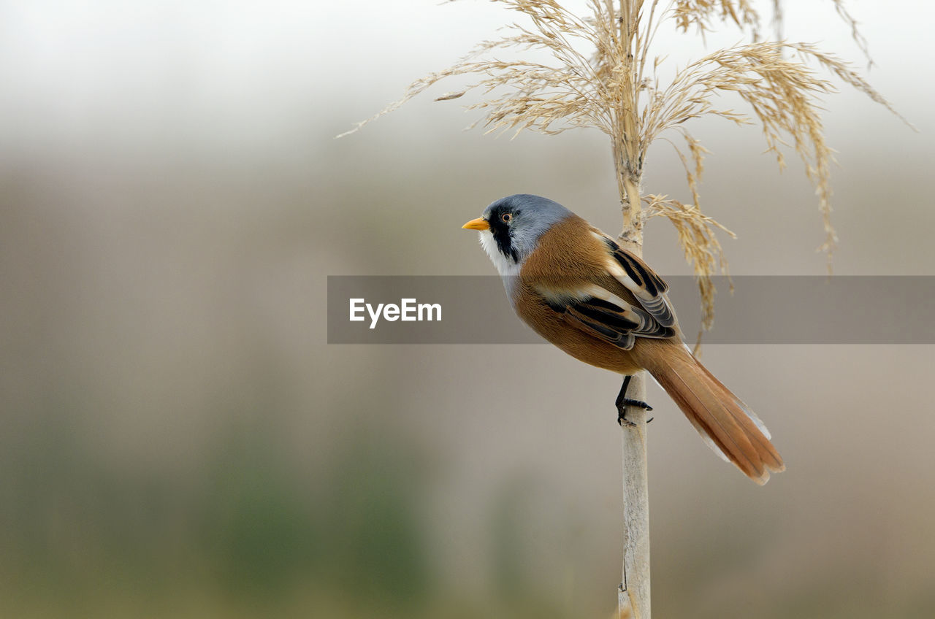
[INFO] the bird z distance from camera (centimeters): 35.2
